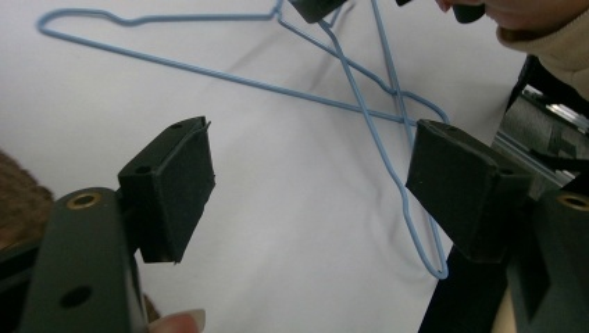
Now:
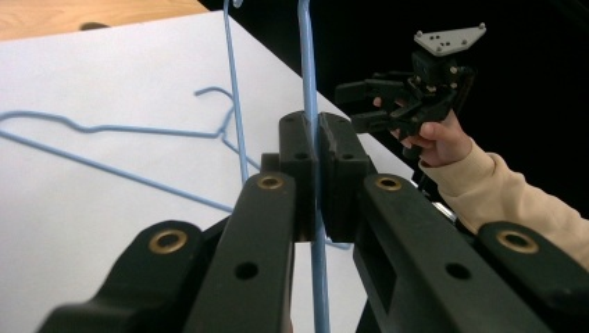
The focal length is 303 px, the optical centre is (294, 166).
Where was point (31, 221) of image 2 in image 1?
[91, 114]
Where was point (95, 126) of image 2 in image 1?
[138, 18]
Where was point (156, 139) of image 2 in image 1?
[204, 26]
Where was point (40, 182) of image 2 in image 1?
[94, 77]
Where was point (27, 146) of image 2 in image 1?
[76, 43]
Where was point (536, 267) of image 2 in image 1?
on the gripper
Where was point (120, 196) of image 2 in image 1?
[173, 86]
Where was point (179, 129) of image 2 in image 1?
[228, 14]
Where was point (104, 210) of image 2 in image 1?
[160, 101]
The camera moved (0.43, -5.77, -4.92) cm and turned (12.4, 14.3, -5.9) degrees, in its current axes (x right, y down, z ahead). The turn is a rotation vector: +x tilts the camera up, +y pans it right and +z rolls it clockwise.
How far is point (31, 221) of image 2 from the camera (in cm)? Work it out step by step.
Same point in image 1: (91, 114)
Lens distortion: small
Without the rotation = (91, 114) rotated by (-12.4, -14.3, 5.9) degrees = (-31, 147)
Disparity in y = 147 - 221 = -74 px
Pixels from centre = 147 - 166 = -19 px
Depth = (focal length · move down - pixels from centre · move ahead) / disparity = (303 · (-5.77) - (-19) · (-4.92)) / (-74) = (-1748.31 - 93.48) / (-74) = -1841.79 / (-74) = 24.9 cm
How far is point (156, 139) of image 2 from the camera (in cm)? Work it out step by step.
Same point in image 1: (204, 26)
Lens distortion: small
Without the rotation = (204, 26) rotated by (-12.4, -14.3, 5.9) degrees = (137, 77)
Disparity in y = 77 - 139 = -62 px
Pixels from centre = 77 - 166 = -89 px
Depth = (focal length · move down - pixels from centre · move ahead) / disparity = (303 · (-5.77) - (-89) · (-4.92)) / (-62) = (-1748.31 - 437.88) / (-62) = -2186.19 / (-62) = 35.3 cm
